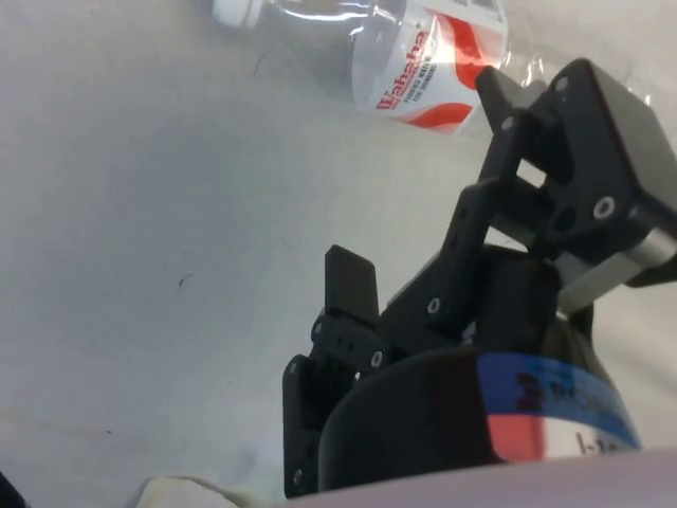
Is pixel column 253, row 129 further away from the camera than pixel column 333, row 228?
nope
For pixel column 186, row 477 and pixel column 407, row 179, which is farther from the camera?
pixel column 186, row 477
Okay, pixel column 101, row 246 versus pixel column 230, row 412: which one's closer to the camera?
pixel column 101, row 246
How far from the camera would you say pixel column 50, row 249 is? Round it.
42 centimeters
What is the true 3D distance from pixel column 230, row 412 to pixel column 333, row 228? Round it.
23 centimeters
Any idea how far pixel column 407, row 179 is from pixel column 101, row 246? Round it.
20 centimeters
